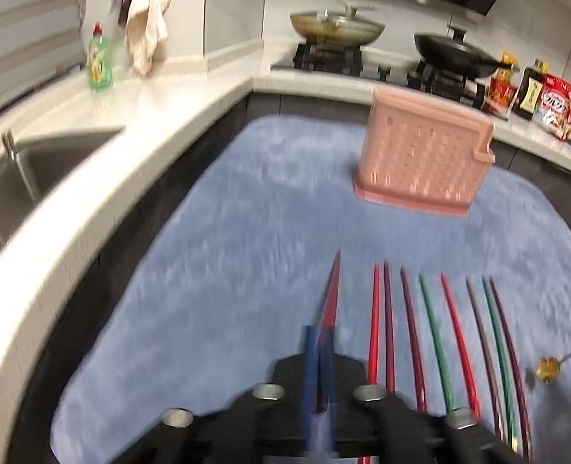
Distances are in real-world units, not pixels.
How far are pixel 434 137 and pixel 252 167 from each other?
0.265 metres

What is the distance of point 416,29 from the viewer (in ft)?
3.144

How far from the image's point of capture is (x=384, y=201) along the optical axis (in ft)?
1.302

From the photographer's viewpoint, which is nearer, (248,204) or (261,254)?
(261,254)

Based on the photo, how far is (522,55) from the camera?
0.850 meters

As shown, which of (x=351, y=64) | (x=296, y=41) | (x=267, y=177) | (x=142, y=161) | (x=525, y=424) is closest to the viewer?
(x=525, y=424)

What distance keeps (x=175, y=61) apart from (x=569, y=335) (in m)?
1.034

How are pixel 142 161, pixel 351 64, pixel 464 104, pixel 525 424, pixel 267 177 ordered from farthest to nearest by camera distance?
pixel 351 64 → pixel 464 104 → pixel 267 177 → pixel 142 161 → pixel 525 424

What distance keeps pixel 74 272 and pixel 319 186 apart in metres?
0.333

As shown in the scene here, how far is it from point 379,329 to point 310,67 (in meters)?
0.795

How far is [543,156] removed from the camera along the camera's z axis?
2.081ft

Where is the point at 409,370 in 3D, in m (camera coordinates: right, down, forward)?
(0.106, 0.120, 0.221)

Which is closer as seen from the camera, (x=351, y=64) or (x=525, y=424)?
(x=525, y=424)

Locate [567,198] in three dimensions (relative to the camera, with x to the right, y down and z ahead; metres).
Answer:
(1.000, -0.152, 0.698)

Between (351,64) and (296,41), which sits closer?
(351,64)

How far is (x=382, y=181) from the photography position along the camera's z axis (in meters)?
0.383

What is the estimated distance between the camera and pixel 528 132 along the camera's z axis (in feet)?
2.241

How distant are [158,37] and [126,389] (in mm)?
800

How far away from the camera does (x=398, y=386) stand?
0.211 meters

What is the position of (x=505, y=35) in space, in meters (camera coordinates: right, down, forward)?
(0.930, -0.924, 0.826)

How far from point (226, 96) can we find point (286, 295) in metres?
0.481

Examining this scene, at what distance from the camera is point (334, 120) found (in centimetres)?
76.2

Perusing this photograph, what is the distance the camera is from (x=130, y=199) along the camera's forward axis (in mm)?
338
